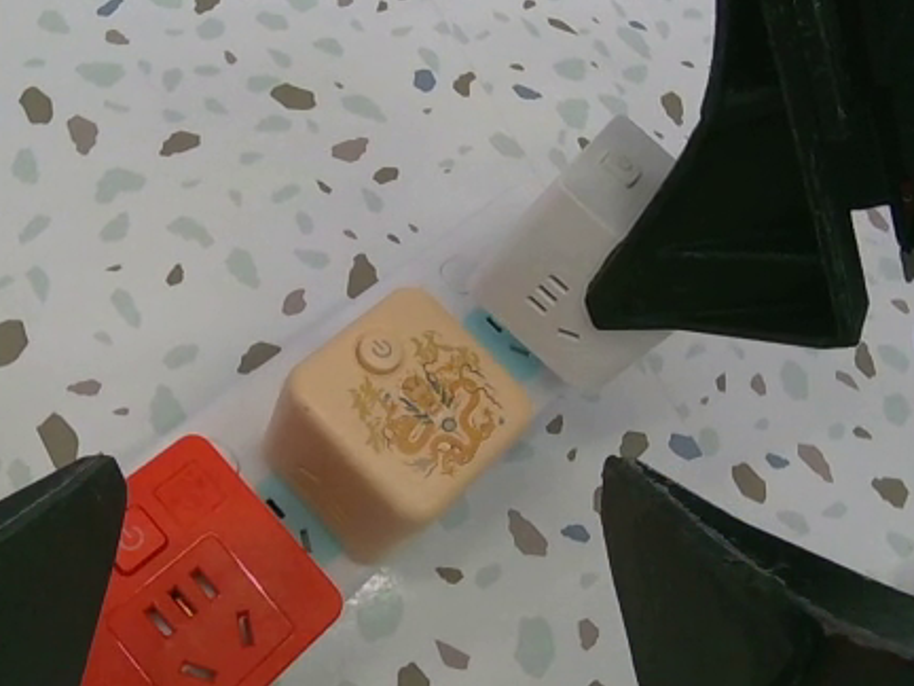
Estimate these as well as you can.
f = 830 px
In terms of the image's left and right, which way does the beige cube at column 388, row 420 go to reach the red cube socket?

left

To reach the white socket adapter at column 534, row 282, does the red cube socket need to go left or right, judging by the image?

right

The white socket adapter is the goal: which vertical direction on screen gets the red cube socket there?

up

Is the beige cube at column 388, row 420 small enough across to fit between gripper fingers set to 4 centimetres? (Y/N)

N

Measured from the red cube socket, is the beige cube at column 388, row 420 up or down in the camera frame?

up

